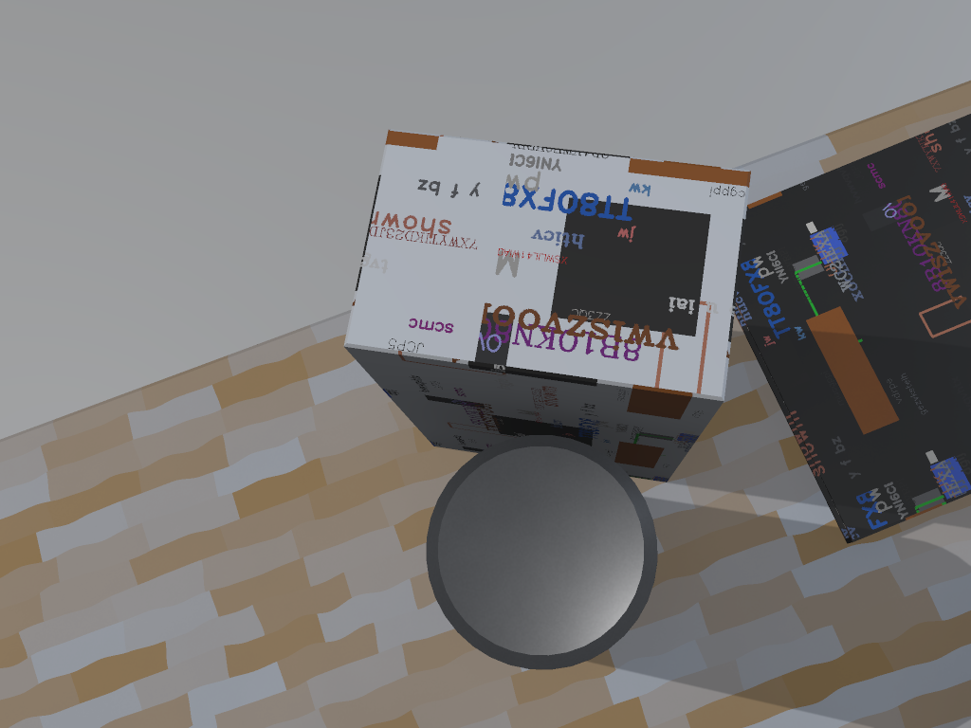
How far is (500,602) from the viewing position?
0.278 m

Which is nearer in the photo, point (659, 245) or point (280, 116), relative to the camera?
point (659, 245)

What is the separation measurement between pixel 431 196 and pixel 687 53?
0.959 metres

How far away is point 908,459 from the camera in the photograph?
38.6 centimetres

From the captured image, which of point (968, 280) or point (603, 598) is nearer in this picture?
point (603, 598)

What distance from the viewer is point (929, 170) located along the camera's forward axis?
0.413 m

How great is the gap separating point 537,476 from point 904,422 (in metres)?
0.182

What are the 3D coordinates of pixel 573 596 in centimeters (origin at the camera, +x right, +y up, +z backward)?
(2.4, -6.5, -27.6)

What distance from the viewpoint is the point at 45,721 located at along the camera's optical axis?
0.402 metres

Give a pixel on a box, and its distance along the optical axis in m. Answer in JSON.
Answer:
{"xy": [550, 295], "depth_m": 0.252}

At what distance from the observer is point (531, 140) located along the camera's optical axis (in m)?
1.127

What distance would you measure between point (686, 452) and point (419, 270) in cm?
11.9

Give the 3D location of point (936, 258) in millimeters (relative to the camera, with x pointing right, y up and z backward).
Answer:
(183, 43, -404)

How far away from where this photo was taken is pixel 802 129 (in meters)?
1.101

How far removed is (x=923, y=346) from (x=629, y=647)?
167 millimetres

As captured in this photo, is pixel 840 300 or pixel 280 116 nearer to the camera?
pixel 840 300

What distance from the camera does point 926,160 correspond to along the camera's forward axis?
0.414 metres

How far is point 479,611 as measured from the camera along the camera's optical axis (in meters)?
0.278
